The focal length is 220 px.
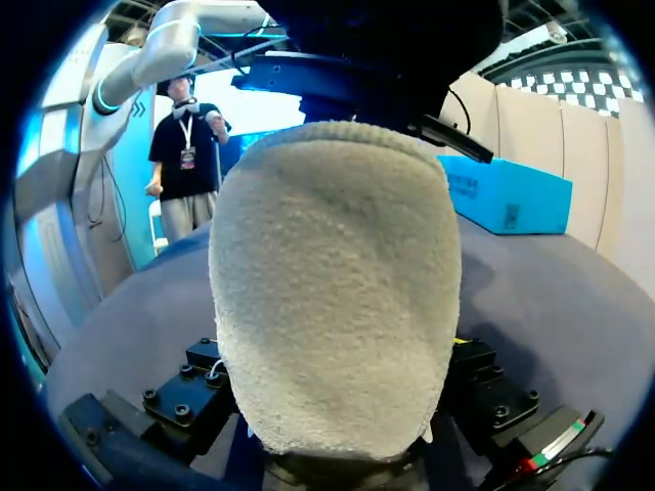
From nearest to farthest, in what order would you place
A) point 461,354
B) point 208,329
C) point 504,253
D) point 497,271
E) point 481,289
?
point 461,354 → point 208,329 → point 481,289 → point 497,271 → point 504,253

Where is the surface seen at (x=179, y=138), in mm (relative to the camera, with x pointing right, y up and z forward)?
(-844, 588, 764)

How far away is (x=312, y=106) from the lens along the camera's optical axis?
0.079 meters

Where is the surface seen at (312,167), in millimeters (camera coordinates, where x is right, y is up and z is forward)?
(-6, 19, 45)

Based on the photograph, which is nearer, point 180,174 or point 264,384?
point 264,384

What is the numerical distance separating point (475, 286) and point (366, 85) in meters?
0.209

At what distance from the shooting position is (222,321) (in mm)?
52

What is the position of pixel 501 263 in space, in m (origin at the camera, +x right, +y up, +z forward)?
(0.217, -0.016, 0.234)

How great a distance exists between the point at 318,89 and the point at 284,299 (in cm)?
8.3

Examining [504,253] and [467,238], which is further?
[467,238]

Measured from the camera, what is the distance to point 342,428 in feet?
0.146

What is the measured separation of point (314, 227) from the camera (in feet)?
0.150

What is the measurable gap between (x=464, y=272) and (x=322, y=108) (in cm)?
22.5

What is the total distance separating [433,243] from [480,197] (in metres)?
0.423

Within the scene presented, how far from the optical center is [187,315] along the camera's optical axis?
6.40 inches

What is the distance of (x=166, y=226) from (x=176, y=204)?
0.148 metres

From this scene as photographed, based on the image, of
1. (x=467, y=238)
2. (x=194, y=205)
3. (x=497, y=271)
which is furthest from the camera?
(x=194, y=205)

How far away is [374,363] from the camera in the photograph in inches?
1.82

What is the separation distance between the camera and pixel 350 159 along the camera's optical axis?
0.044 metres

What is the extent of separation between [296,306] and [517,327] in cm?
18.9

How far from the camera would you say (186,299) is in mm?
186

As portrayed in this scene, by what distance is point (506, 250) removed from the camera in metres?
0.270

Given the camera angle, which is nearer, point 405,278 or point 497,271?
point 405,278
